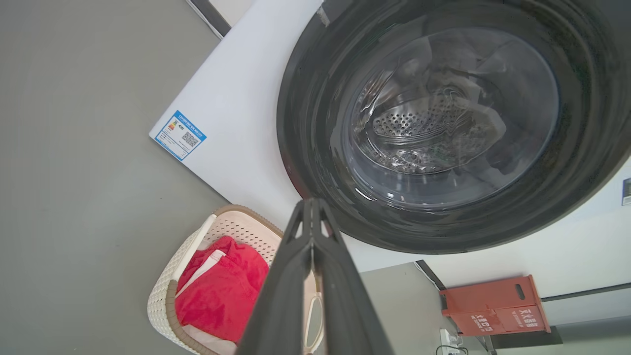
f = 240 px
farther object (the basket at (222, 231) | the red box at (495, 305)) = red box
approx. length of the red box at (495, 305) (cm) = 39.9
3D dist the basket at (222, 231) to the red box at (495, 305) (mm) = 1271
